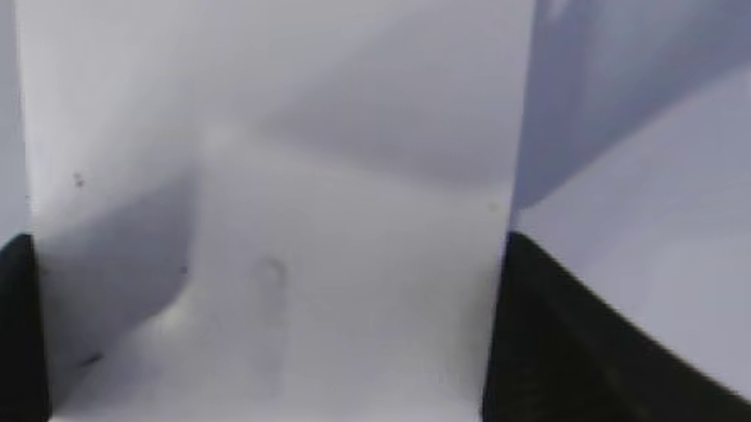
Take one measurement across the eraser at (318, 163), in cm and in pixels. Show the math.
Real span ≈ 6.1 cm
Edges: (27, 163), (515, 163)
Apparent span = 515 - 27 = 488 px
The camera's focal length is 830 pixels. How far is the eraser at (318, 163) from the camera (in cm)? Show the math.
Depth = focal length × real span / apparent span = 830 × 6.1 / 488 = 10.4 cm
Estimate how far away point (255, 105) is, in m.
0.100
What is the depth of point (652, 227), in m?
0.148
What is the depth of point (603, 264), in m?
0.151
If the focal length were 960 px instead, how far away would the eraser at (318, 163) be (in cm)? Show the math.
Depth = focal length × real span / apparent span = 960 × 6.1 / 488 = 12.0 cm
